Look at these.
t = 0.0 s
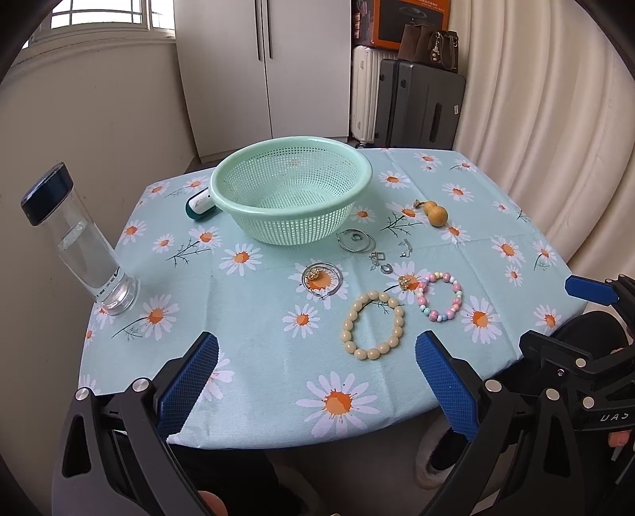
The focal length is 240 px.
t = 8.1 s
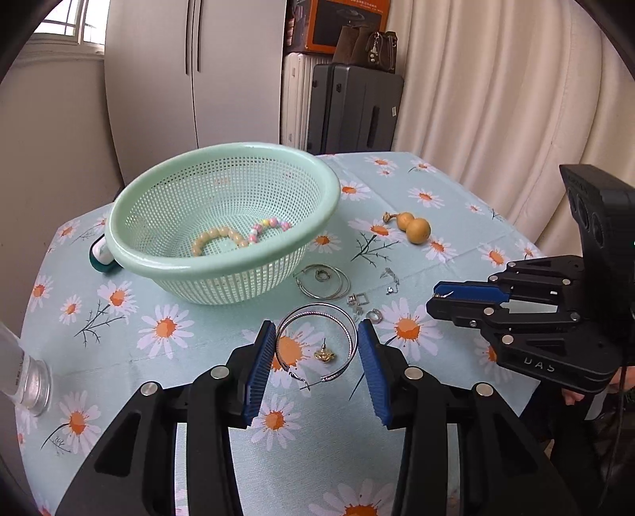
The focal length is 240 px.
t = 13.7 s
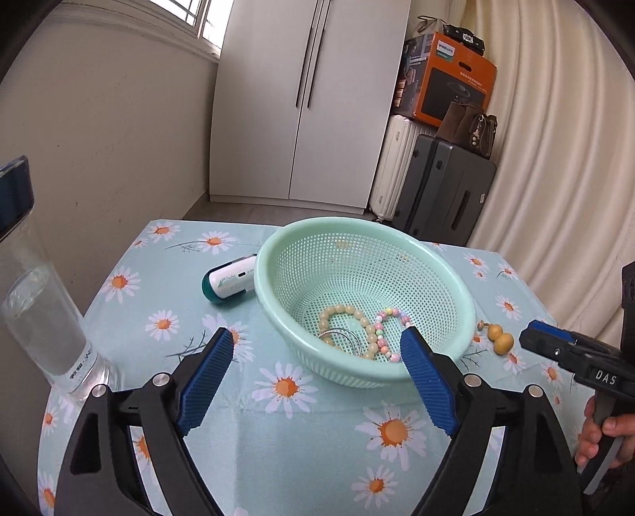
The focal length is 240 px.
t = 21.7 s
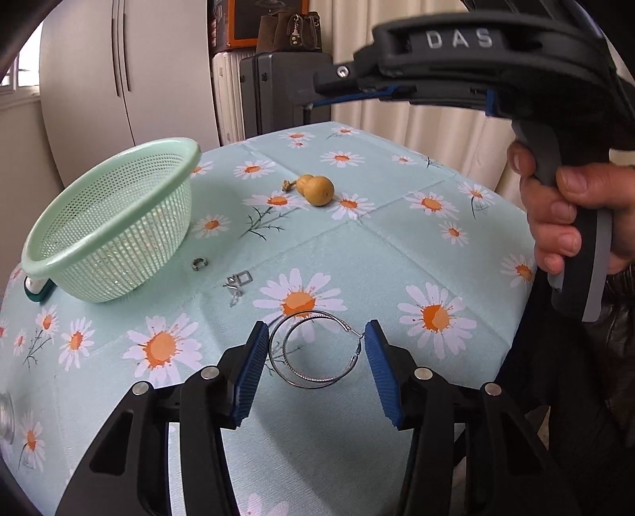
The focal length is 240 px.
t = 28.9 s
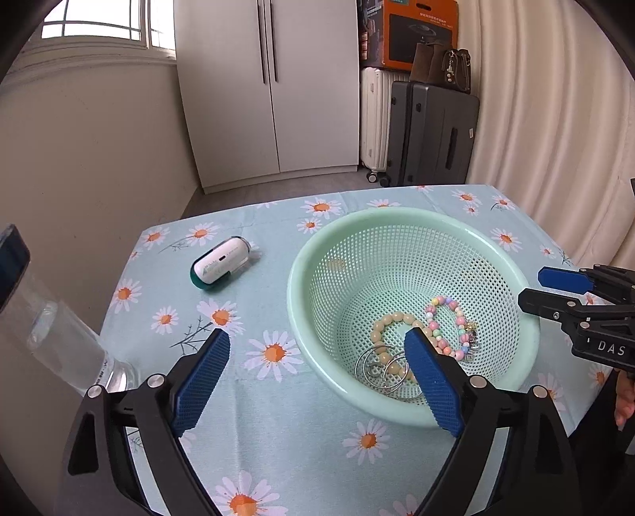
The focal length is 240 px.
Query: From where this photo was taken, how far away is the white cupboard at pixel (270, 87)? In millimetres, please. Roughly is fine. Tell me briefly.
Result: Looks like 1044 mm.
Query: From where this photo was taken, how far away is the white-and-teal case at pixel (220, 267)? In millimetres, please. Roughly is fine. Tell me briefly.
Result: Roughly 270 mm from the viewpoint.
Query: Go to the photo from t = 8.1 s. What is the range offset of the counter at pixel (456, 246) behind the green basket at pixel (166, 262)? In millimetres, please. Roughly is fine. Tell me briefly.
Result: 166 mm farther.
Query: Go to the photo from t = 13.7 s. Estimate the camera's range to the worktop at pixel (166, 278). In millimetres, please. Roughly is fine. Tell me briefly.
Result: Depth: 269 mm.
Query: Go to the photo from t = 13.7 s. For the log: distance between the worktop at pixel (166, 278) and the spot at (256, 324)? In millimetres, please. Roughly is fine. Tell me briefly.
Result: ~139 mm
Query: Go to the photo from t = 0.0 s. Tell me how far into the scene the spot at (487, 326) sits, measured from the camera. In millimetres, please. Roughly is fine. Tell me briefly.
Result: It's about 229 mm away.
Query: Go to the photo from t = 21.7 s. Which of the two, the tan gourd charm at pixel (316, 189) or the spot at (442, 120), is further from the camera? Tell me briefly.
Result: I'd go with the spot at (442, 120).
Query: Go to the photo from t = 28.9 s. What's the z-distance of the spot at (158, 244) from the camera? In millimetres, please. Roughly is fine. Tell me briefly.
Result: The spot at (158, 244) sits about 352 mm away.
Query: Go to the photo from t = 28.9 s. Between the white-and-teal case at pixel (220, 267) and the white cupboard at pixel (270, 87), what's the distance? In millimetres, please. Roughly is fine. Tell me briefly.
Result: It comes to 1247 mm.
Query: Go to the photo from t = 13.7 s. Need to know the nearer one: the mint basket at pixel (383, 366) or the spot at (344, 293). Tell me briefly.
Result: The mint basket at pixel (383, 366) is the nearer one.
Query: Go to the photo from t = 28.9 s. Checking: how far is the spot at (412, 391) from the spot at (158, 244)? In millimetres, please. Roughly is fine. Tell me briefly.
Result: The distance is about 419 mm.
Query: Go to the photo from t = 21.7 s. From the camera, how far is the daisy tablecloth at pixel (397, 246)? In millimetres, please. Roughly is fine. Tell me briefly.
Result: Maybe 211 mm.
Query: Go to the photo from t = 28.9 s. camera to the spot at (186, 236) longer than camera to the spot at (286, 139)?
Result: no
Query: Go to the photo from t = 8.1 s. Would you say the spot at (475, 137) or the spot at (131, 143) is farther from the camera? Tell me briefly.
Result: The spot at (131, 143), by depth.
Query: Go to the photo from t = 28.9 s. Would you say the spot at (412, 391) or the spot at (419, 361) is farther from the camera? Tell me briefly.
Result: I'd go with the spot at (412, 391).
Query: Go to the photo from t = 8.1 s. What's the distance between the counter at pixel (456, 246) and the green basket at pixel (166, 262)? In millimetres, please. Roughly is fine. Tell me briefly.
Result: Estimated: 314 mm.
